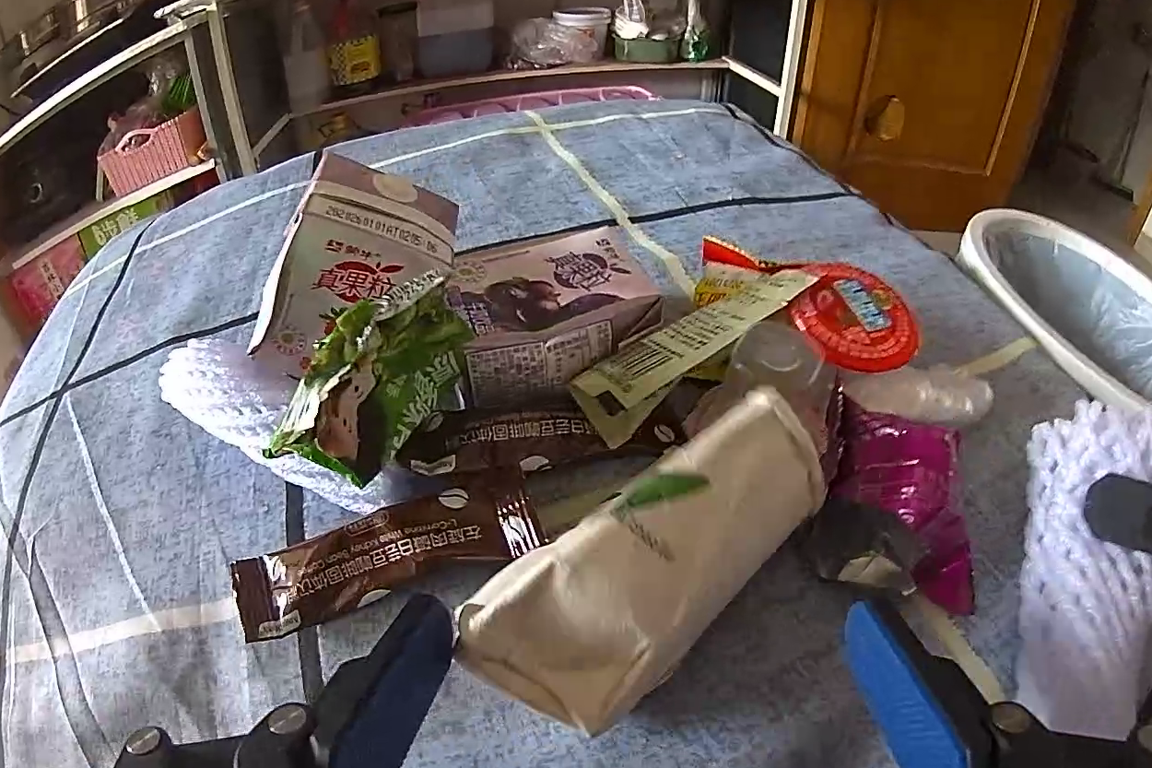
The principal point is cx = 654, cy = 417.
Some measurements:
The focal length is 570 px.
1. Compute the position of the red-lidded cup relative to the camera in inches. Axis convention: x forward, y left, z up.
(6.7, -2.5, 1.6)
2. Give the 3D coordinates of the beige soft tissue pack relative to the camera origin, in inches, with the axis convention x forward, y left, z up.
(4.4, -0.1, -0.7)
